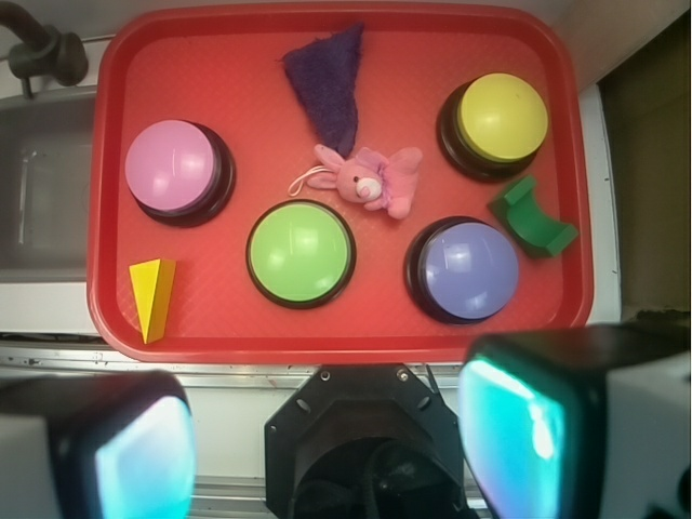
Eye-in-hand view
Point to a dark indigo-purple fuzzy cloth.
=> (327, 83)
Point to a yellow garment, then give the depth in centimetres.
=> I can't spot any yellow garment.
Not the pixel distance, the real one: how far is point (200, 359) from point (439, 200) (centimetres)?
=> That's roughly 24.0cm.
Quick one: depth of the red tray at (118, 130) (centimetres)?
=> Close to 30.9cm.
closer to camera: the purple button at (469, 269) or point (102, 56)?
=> The purple button at (469, 269), I think.
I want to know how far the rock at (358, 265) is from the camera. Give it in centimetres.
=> This photo doesn't show any rock.
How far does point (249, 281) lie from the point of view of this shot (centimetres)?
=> 30.3cm, roughly.
